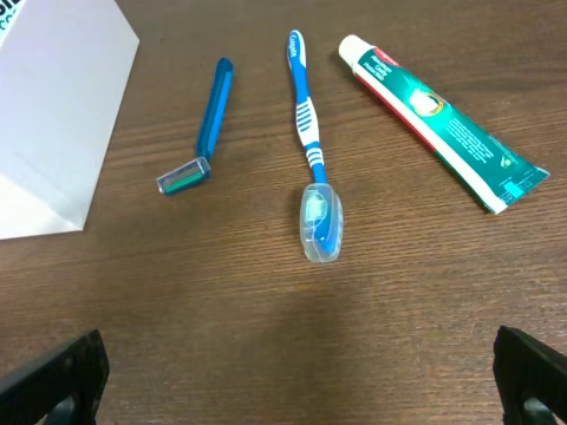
If someone wants the gripper to touch the toothpaste tube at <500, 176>, which way, right or left, should they move it in the camera's view? right
Measuring in pixels up from the bottom edge of the photo, is the white cap at <353, 47> at a lesser height than the toothpaste tube? no
Which arrow key, left or right, moves a cursor on this image from the white cap at <353, 47> toward the toothpaste tube? right
